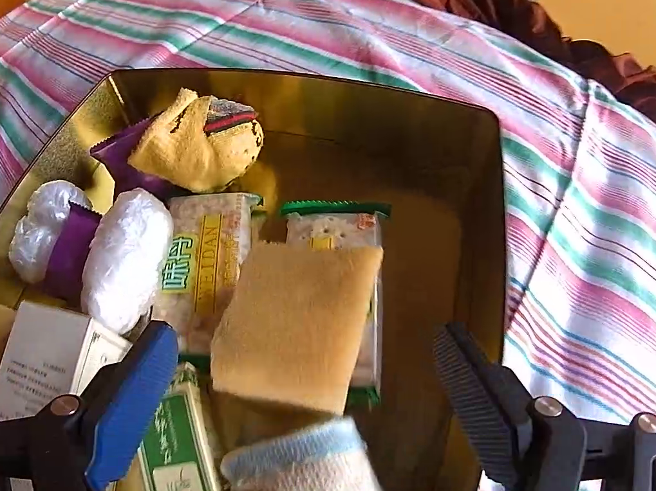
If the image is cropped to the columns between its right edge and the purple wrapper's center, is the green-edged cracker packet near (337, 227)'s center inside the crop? yes
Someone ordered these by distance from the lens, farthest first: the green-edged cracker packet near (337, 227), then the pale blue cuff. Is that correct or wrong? correct
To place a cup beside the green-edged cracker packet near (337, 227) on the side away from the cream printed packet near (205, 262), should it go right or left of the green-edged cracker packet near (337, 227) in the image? right
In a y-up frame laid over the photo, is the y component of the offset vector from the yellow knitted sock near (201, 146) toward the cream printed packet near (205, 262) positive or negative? negative
